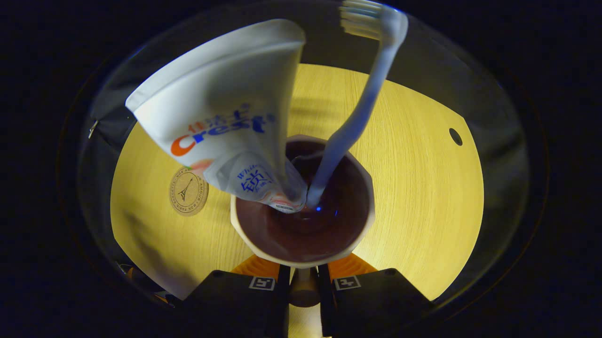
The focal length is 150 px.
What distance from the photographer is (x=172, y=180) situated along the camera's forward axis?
19.8cm

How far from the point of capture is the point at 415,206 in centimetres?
17.5

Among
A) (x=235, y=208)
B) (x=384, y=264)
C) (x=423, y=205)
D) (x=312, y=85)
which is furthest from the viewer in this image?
(x=312, y=85)

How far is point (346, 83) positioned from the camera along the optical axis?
25.6 centimetres

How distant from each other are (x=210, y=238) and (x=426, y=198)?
335 mm

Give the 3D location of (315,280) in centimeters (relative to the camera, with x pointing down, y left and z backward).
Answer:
(7.8, -0.9, -7.2)

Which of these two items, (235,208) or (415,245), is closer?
(235,208)

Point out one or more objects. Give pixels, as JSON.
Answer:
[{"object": "cream faceted cup", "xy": [301, 256]}]

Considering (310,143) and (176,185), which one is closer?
(310,143)

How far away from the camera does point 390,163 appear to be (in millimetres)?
198

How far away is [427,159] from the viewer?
0.198 metres

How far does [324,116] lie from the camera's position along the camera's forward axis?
0.745ft

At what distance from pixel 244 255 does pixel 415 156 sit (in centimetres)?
31.1

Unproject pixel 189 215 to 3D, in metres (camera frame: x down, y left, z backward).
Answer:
(0.075, 0.175, -0.180)

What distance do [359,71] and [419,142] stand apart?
243 millimetres

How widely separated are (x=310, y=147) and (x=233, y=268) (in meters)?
0.208

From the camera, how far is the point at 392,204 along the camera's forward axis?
17.9cm

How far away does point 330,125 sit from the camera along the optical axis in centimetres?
22.1
